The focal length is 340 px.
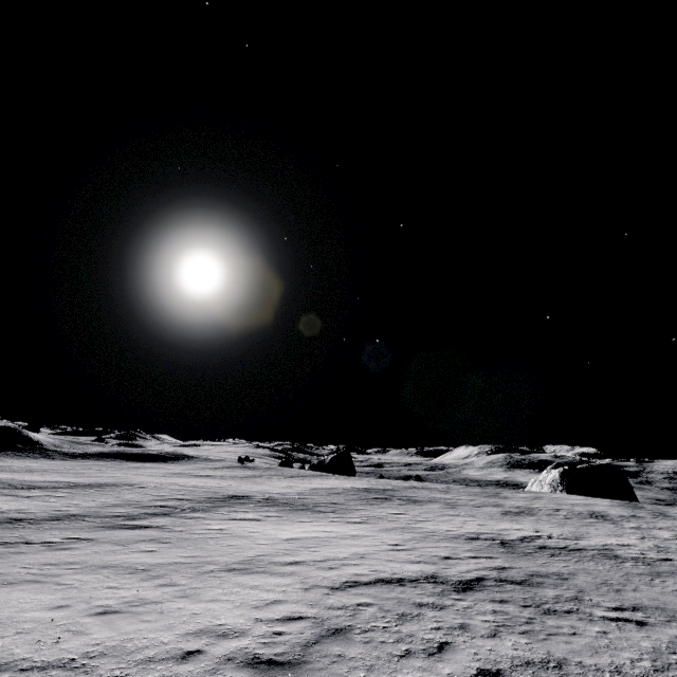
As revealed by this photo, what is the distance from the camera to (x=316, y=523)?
66.9ft

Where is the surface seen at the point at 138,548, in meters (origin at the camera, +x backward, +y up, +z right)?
(-13.10, -8.13, -7.76)

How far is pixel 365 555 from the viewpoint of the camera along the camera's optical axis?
13.4 m

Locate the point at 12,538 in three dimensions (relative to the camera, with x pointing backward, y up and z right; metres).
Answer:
(-13.83, -8.19, -13.33)

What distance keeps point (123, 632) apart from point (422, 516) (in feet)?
73.3

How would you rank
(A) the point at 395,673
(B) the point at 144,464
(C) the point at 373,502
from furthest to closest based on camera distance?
(B) the point at 144,464
(C) the point at 373,502
(A) the point at 395,673

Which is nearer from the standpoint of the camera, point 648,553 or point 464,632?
point 464,632

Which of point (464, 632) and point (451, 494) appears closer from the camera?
point (464, 632)

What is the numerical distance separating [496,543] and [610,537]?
9321 millimetres

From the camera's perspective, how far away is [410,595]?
9477 mm

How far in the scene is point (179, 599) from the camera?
8422 millimetres

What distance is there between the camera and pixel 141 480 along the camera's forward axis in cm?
3753

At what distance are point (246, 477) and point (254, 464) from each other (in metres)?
25.9

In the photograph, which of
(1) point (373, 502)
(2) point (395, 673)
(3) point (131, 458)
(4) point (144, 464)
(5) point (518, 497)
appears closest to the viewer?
(2) point (395, 673)

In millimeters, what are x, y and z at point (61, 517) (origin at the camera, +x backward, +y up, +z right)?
(-18328, -9708, -14978)

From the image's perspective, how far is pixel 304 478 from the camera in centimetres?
5325

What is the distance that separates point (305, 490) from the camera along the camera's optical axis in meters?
37.8

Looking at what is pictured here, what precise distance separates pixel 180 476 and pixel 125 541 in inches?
1358

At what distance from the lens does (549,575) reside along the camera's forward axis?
12.1m

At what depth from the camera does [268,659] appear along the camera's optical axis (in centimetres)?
596

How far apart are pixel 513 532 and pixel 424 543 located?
8024 mm

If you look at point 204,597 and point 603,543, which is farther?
point 603,543

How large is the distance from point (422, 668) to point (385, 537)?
11.9 meters
